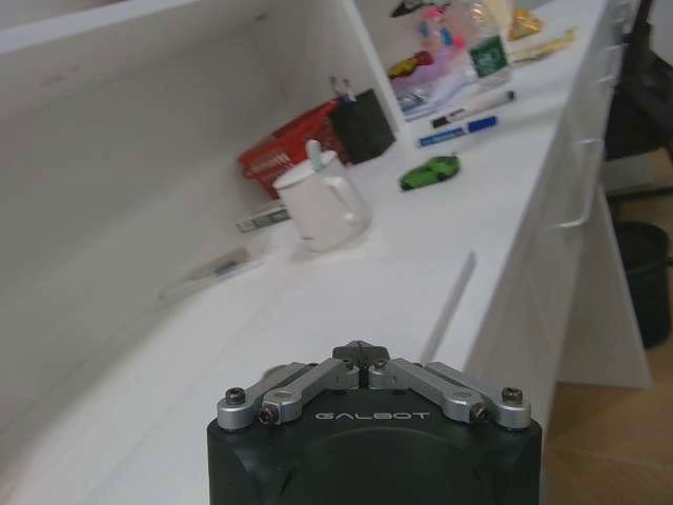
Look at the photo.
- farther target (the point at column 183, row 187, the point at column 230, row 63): The point at column 230, row 63
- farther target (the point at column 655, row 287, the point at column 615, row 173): The point at column 615, row 173
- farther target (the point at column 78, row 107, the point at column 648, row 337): The point at column 648, row 337
